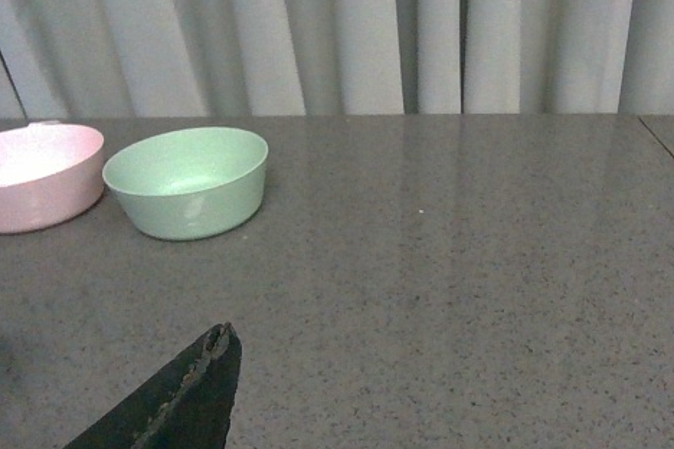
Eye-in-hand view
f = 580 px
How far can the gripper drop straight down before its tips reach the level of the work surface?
The drop is 6.1 inches.
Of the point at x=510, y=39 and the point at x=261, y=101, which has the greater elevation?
The point at x=510, y=39 is higher.
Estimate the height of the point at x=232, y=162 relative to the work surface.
Its height is 0.8 inches.
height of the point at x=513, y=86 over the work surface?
It's 1.2 inches up.
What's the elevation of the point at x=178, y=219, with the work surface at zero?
Its height is 1.0 inches.
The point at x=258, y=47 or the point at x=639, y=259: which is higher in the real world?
It's the point at x=258, y=47.
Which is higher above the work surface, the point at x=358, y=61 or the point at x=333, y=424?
The point at x=358, y=61 is higher.
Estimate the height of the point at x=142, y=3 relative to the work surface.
Its height is 4.8 inches.
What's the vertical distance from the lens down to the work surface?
It's 8.9 inches up.
